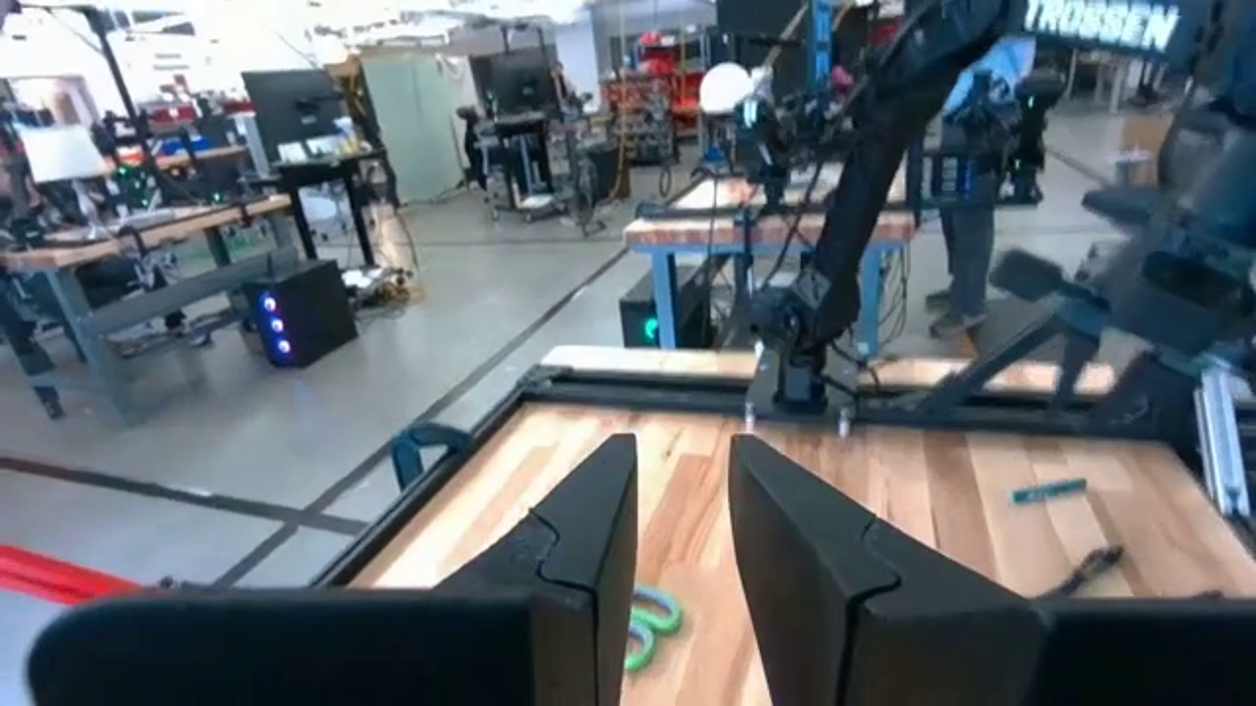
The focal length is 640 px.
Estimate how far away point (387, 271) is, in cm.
486.7
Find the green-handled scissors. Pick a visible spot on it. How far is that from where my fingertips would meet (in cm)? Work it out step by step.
Where the fingertips would meet: at (691, 470), depth ≈ 11.0 cm
Green-handled scissors: at (648, 624), depth ≈ 49.5 cm
Forward = object depth - fingertip depth = 49.5 - 11.0 = 38.5 cm
Right of the fingertips ≈ 0.3 cm
Down from the fingertips ≈ 18.8 cm
Distance = sqrt(forward^2 + right^2 + down^2) = sqrt(38.5^2 + 0.3^2 + 18.8^2) = 42.8 cm
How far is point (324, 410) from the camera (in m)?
3.27
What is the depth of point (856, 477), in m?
0.65
